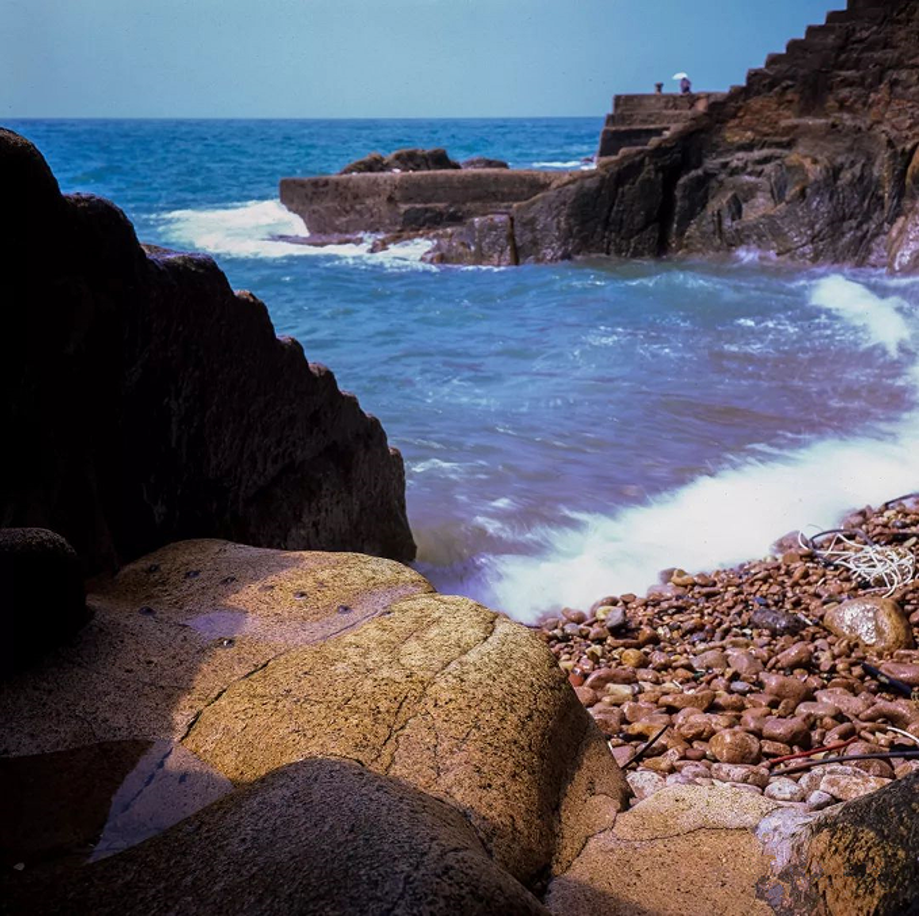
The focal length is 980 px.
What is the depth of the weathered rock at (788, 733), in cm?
371.3
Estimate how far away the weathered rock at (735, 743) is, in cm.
361.7
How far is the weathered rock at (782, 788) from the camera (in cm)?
311.7
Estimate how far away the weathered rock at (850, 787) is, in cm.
301.6
